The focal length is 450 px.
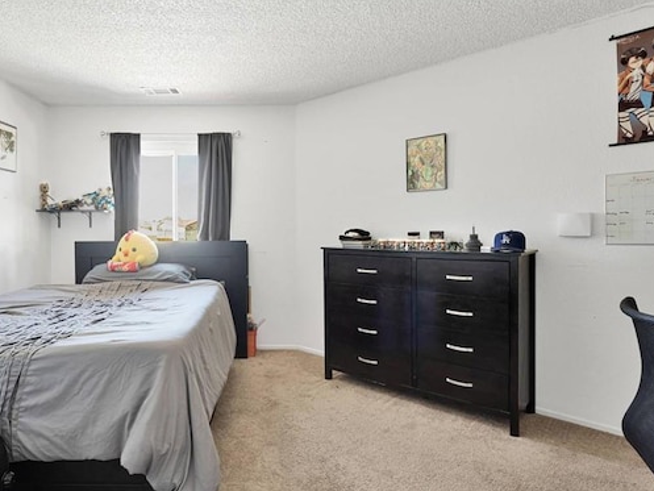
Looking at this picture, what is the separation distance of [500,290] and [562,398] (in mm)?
844

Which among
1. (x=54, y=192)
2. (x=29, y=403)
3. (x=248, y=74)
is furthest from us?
(x=54, y=192)

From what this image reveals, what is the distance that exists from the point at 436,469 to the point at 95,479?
153 centimetres

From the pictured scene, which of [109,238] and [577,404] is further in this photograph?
[109,238]

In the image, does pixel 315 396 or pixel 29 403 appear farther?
pixel 315 396

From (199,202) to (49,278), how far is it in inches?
63.3

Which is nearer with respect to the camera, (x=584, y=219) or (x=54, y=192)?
(x=584, y=219)

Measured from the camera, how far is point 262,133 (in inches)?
166

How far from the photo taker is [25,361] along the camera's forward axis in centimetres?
162

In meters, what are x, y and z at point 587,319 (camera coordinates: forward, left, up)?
(2.75, -1.53, -0.44)

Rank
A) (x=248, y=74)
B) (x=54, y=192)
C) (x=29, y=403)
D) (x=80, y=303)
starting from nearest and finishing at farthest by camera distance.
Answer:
(x=29, y=403) → (x=80, y=303) → (x=248, y=74) → (x=54, y=192)

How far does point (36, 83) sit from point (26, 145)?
57 cm

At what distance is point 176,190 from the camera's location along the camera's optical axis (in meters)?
4.23

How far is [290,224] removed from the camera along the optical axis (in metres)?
4.26

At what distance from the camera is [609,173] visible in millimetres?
2677

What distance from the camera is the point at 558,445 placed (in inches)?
96.6

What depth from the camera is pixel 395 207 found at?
11.9 feet

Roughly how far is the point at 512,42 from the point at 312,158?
181 centimetres

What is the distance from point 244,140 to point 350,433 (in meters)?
2.84

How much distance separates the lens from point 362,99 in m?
3.79

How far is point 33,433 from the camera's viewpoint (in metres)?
1.58

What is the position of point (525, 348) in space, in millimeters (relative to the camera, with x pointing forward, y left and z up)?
(2806, -1206, -629)

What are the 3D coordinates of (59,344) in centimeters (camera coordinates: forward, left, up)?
(170, 107, -40)
